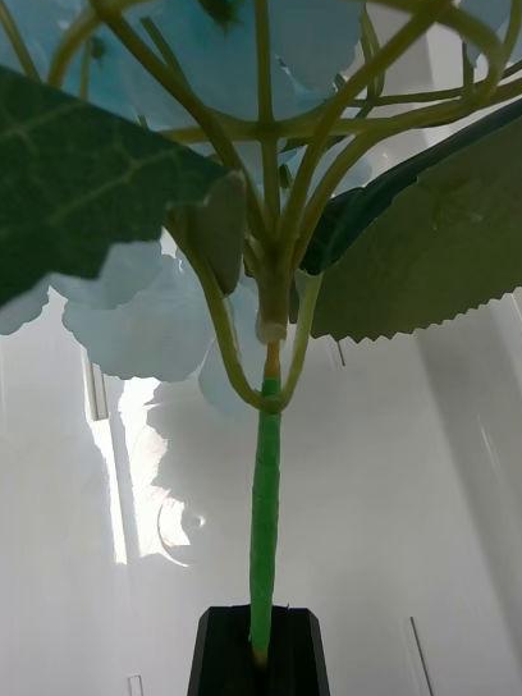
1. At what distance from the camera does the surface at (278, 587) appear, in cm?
I'd say 19.4 centimetres.
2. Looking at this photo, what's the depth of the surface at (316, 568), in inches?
That's 7.7 inches.
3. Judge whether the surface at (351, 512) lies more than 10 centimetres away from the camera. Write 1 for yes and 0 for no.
1
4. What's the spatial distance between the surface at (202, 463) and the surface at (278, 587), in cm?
Best guess: 5.9 centimetres.
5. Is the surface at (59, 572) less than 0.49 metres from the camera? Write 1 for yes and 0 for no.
1
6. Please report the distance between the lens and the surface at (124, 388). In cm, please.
Around 22.6 centimetres.
